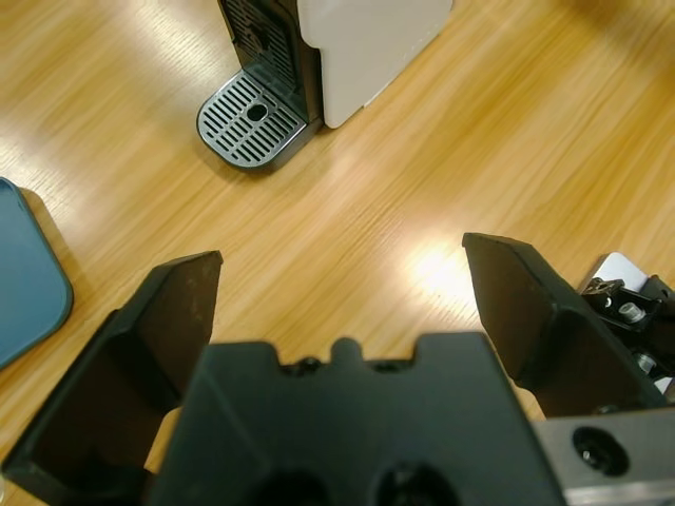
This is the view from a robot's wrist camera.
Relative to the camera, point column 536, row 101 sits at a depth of 32.2 centimeters.
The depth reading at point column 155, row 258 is 28.4 centimeters.
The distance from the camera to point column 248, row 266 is 28.5 centimeters.
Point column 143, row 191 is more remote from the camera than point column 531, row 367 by 20.9 centimeters.
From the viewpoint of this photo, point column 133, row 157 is 29.9 centimeters away.
